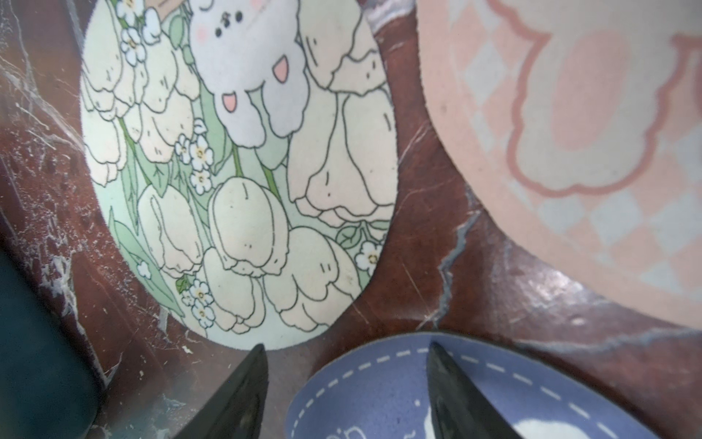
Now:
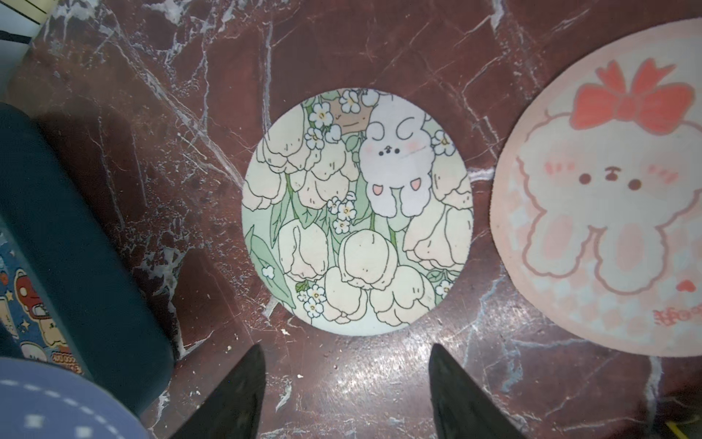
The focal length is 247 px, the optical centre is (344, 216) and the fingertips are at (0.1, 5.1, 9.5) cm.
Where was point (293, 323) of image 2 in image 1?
[192, 337]
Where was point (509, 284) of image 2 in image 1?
[491, 229]
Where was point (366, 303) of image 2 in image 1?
[263, 299]
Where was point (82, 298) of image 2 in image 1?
out of view
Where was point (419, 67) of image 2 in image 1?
out of view
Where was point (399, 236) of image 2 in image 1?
[279, 177]
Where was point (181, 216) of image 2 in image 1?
[52, 213]
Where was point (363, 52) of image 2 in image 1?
out of view
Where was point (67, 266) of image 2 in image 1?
out of view
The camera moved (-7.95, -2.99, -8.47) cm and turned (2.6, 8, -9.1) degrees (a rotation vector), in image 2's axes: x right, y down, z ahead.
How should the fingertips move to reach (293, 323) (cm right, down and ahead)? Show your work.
Match in image 1: (192, 337)
Lens distortion: small
Corrected for the turn = (192, 337) rotated by (-2.6, -8, 9.1) degrees = (114, 334)
Shift in x = 114 - 293 = -179 px
Pixels from centre = 114 - 344 = -230 px
Depth = (focal length * move right - pixels from centre * move ahead) / shift = (247 * (-7.95) - (-230) * (-8.47)) / (-179) = (-1963.65 - 1948.1) / (-179) = -3911.75 / (-179) = 21.9 cm
Right of the camera ≈ -4.5 cm
Down from the camera ≈ 8.9 cm
From the fingertips = (right, down, depth) - fingertips = (-4.5, 8.9, 21.9) - (0.1, 5.1, 9.5) = (-4.6, 3.8, 12.4) cm
Is that point where the fingertips would close? no
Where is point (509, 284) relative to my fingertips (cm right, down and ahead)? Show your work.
Match in image 1: (491, 229)
Lens distortion: small
Corrected for the turn = (491, 229) rotated by (-2.6, -8, 9.1) degrees = (444, 258)
Shift in x = 444 - 509 = -65 px
Pixels from centre = 444 - 344 = 100 px
Depth = (focal length * move right - pixels from centre * move ahead) / shift = (247 * (-7.95) - 100 * (-8.47)) / (-65) = (-1963.65 - (-847)) / (-65) = -1116.65 / (-65) = 17.2 cm
Right of the camera ≈ 11.6 cm
Down from the camera ≈ 4.4 cm
From the fingertips = (right, down, depth) - fingertips = (11.6, 4.4, 17.2) - (0.1, 5.1, 9.5) = (11.5, -0.7, 7.7) cm
Is that point where the fingertips would close? no
